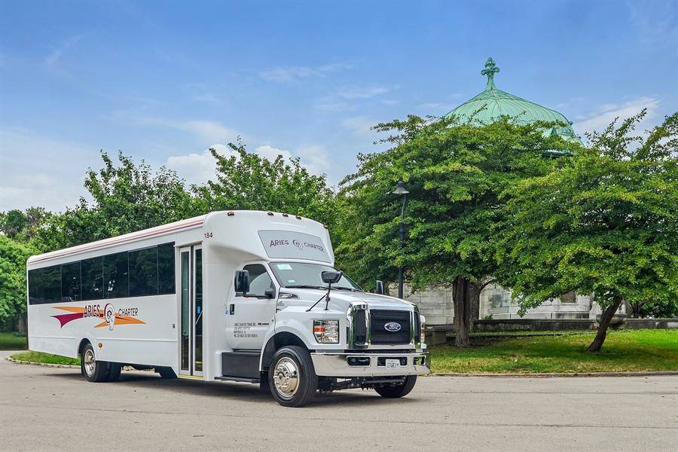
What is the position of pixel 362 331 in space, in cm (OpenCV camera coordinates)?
(36, 161, 1208)

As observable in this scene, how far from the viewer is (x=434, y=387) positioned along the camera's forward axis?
16.6 m

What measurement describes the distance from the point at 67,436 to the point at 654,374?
632 inches

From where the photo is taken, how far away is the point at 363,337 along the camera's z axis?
12.1 meters

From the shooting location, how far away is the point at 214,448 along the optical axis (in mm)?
8367

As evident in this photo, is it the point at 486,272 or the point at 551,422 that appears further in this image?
the point at 486,272

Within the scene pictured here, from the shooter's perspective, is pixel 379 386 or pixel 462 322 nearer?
pixel 379 386

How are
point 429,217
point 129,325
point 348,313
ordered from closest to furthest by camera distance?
point 348,313 → point 129,325 → point 429,217

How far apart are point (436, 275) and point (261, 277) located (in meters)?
13.3

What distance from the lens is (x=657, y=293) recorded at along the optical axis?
20312 mm

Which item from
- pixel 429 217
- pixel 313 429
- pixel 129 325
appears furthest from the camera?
pixel 429 217

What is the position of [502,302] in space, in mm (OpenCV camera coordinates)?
(10821, 5050, 52156)

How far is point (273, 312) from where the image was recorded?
42.4ft

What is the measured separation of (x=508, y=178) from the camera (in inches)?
1019

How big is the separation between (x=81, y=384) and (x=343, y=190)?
13.6 metres

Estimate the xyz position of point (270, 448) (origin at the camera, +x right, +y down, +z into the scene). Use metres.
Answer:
(-0.73, 2.36, 8.36)

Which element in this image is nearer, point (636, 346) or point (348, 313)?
point (348, 313)

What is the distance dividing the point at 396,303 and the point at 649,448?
5.06 m

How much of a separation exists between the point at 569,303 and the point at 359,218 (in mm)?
23261

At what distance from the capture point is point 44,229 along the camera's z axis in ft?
110

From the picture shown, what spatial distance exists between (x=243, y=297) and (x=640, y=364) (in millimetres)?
13271

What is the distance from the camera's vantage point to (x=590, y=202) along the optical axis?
2194 cm

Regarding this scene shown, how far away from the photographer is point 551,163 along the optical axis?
25.6 metres
